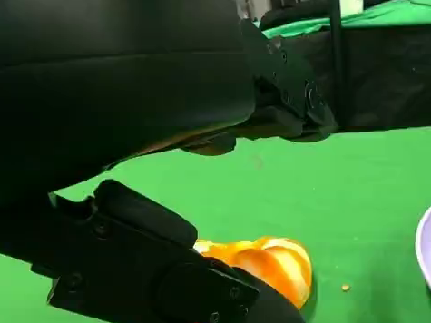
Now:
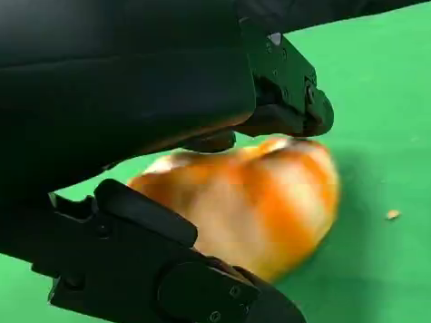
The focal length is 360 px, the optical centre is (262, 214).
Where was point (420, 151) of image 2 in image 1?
[359, 247]
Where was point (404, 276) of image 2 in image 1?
out of view
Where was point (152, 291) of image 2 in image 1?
on the gripper
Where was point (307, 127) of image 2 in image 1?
on the gripper
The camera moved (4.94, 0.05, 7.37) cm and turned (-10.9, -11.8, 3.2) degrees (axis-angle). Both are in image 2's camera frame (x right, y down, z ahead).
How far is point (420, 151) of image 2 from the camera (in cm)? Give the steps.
Same point in image 1: (359, 247)
Lens distortion: small
Corrected for the turn = (359, 247) rotated by (10.9, 11.8, -3.2) degrees = (445, 170)
Parallax in x = 445 - 420 = 25 px
Pixels from centre = 445 - 262 = 183 px
Depth = (focal length * move right - pixels from centre * move ahead) / parallax = (360 * 4.94 - 183 * 7.37) / 25 = (1778.4 - 1348.71) / 25 = 429.69 / 25 = 17.2 cm
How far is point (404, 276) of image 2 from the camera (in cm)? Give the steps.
Same point in image 1: out of view, so can't triangulate
Depth by eye ~ 12.7 cm
